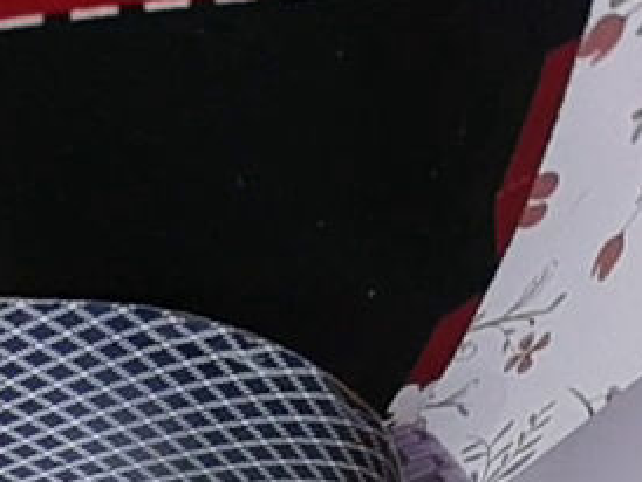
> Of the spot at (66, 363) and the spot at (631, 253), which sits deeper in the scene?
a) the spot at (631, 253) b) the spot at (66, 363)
a
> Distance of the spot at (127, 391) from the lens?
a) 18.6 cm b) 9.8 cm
b
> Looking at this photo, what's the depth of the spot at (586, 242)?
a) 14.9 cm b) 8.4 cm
a
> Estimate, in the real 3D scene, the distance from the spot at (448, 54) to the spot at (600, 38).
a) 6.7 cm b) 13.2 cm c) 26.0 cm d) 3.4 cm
d
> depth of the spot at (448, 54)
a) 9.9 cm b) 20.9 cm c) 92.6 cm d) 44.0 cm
a
